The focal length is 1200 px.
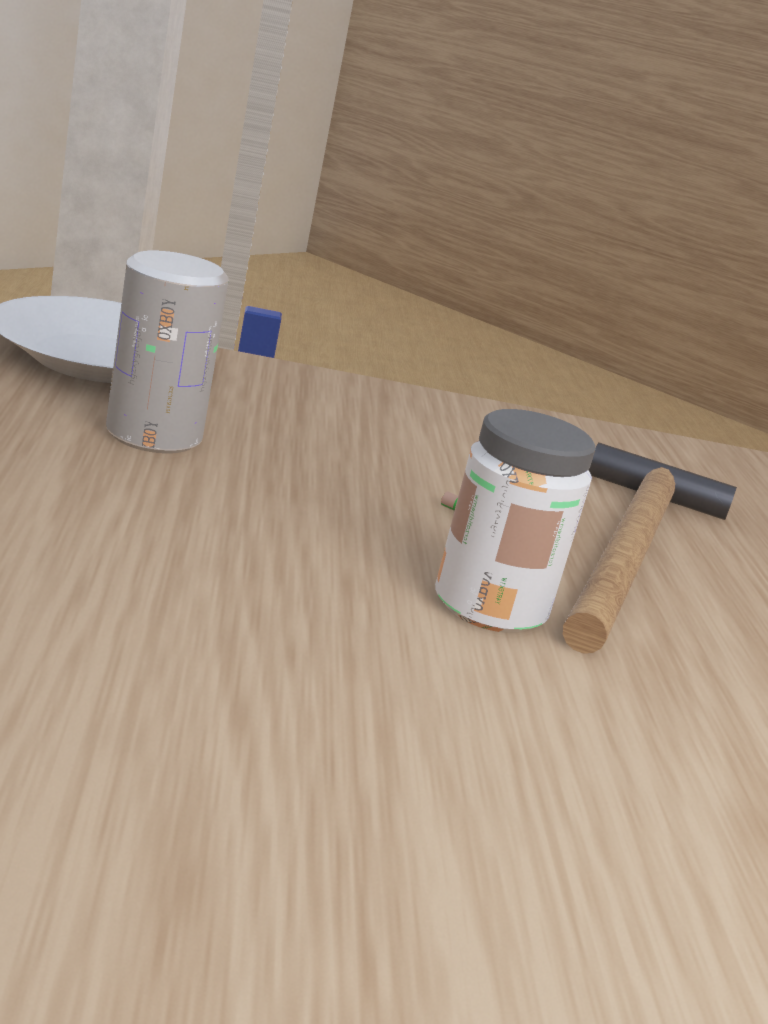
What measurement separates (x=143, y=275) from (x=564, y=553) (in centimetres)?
31.7

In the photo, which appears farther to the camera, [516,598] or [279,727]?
[516,598]

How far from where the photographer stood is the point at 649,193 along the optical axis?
369.5cm

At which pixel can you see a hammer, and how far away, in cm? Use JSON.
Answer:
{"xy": [634, 535], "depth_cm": 78.4}

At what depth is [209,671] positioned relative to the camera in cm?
57.9

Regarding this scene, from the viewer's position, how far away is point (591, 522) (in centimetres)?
85.8

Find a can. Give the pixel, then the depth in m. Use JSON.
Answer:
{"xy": [165, 351], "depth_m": 0.771}

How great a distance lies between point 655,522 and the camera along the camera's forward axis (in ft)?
2.719

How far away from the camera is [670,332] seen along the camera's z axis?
3748 mm

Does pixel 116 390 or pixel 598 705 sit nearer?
pixel 598 705

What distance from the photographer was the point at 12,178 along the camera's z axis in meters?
3.380

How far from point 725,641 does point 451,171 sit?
3.586 metres

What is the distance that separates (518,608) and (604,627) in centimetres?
4.9

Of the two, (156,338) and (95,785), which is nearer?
(95,785)

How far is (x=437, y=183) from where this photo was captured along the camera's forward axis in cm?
413.7

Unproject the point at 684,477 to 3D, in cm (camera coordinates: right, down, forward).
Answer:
(22.9, -2.6, 91.5)

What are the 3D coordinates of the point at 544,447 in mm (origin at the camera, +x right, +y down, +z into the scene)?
(84, -34, 633)

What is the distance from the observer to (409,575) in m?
0.719

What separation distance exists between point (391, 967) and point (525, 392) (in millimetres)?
3119
